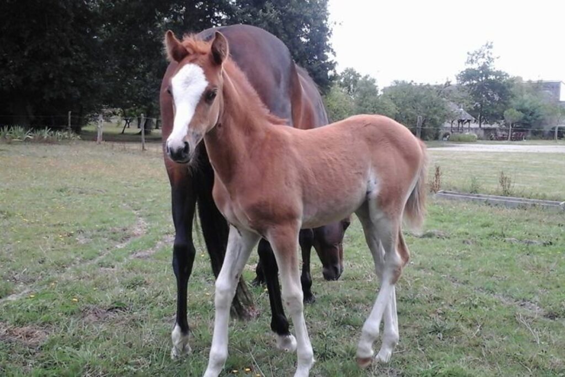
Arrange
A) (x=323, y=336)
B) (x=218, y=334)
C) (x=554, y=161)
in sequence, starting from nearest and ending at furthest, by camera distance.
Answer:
(x=218, y=334) → (x=323, y=336) → (x=554, y=161)

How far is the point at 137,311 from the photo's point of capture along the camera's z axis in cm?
371

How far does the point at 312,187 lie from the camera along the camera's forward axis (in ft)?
9.02

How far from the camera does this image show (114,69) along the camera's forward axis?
21641 millimetres

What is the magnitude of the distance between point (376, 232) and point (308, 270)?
1.12 m

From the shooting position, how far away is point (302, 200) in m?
2.72

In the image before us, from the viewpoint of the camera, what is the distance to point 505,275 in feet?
15.5

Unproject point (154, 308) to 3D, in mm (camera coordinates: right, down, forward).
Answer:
(-950, 886, 3760)

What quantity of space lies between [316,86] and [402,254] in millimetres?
2319

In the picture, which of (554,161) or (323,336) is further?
(554,161)

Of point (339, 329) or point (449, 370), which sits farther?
point (339, 329)

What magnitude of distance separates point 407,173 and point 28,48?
18.9 metres

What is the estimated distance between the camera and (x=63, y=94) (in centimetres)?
1962

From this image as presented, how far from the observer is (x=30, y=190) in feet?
27.9

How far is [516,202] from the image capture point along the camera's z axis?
8.52 m

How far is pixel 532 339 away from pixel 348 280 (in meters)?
1.69

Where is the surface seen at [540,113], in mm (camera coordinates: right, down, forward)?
(26106, -7539, 51406)

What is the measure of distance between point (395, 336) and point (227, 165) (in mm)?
1487

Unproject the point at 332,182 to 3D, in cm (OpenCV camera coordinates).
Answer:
(28, -3, 282)

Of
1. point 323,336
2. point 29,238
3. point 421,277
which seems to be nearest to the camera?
point 323,336

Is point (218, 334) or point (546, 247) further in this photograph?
point (546, 247)

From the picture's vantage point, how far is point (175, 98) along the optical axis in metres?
2.26

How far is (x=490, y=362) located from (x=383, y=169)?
1.31m
